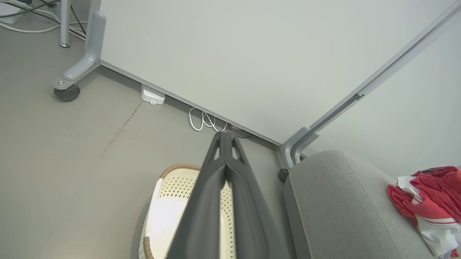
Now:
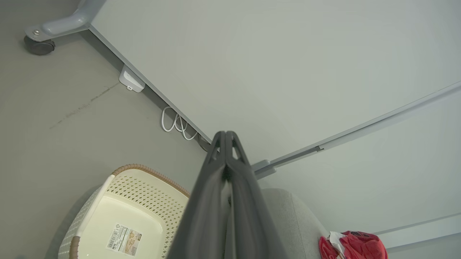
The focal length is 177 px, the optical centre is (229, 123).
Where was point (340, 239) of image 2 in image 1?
[410, 181]
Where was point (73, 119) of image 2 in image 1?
[116, 144]
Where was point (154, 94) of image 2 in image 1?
[176, 101]
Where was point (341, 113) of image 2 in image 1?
[370, 48]
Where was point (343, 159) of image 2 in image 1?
[391, 98]
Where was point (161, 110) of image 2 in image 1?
[187, 113]
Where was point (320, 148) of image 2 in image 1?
[360, 95]
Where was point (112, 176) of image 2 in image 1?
[160, 179]
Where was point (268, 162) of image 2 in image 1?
[307, 128]
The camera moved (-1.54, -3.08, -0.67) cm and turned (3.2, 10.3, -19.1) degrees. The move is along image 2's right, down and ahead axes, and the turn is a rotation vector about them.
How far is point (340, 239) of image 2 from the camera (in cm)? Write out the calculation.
In image 1: (410, 181)
Lens distortion: too large to triangulate
Depth by eye: about 56.2 cm
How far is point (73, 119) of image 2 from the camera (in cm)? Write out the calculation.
In image 1: (116, 144)
Lens distortion: too large to triangulate
Depth by eye: about 47.7 cm
